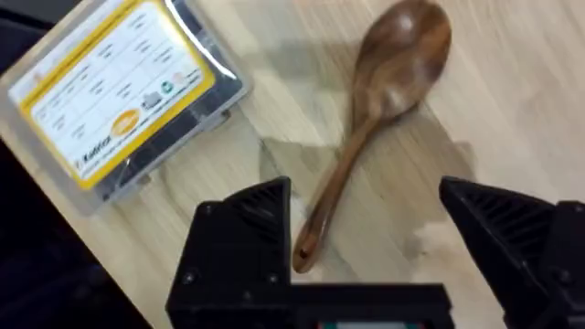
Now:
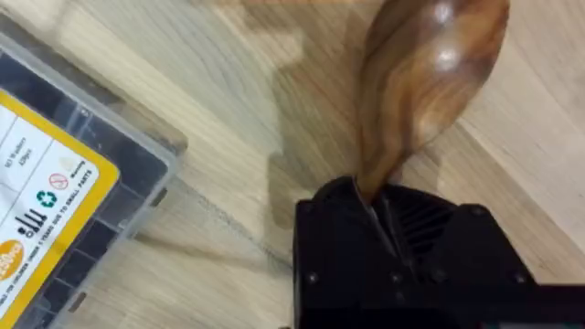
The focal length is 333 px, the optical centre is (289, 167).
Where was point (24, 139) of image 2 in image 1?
[171, 47]
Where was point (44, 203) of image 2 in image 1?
[164, 89]
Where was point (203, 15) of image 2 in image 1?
[288, 11]
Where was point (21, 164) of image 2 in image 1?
[163, 61]
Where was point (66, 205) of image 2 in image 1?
[175, 94]
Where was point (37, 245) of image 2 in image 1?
[148, 117]
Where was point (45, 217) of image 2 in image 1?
[160, 100]
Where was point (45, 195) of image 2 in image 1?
[167, 84]
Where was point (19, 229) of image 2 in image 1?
[142, 103]
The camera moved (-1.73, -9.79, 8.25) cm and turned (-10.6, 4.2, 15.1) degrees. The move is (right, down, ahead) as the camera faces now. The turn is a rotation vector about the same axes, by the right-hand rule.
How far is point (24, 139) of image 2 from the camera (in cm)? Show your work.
Same point in image 1: (171, 47)
Lens distortion: small
With the camera's turn undone = (171, 47) rotated by (10.6, -4.2, -15.1) degrees = (92, 11)
Shift in y = 11 - 139 = -128 px
Pixels from centre = 11 - 167 = -156 px
Depth = (focal length × move down - pixels from centre × move ahead) / shift = (333 × (-9.79) - (-156) × 8.25) / (-128) = (-3260.07 - (-1287)) / (-128) = -1973.07 / (-128) = 15.4 cm
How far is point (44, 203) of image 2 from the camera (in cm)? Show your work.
Same point in image 1: (164, 89)
Lens distortion: small
With the camera's turn undone = (164, 89) rotated by (10.6, -4.2, -15.1) degrees = (102, 60)
Shift in y = 60 - 203 = -143 px
Pixels from centre = 60 - 167 = -107 px
Depth = (focal length × move down - pixels from centre × move ahead) / shift = (333 × (-9.79) - (-107) × 8.25) / (-143) = (-3260.07 - (-882.75)) / (-143) = -2377.32 / (-143) = 16.6 cm
